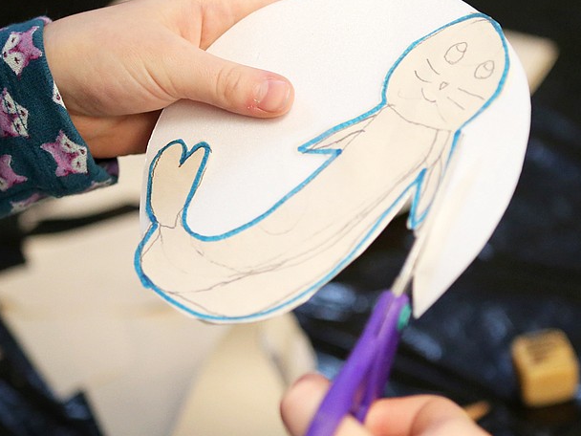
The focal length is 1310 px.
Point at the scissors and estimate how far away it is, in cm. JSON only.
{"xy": [359, 373], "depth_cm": 40.3}
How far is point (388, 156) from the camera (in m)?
0.472
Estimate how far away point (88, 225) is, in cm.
70.7
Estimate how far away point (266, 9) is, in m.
0.509
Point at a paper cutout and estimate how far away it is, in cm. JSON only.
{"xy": [334, 159], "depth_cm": 47.6}
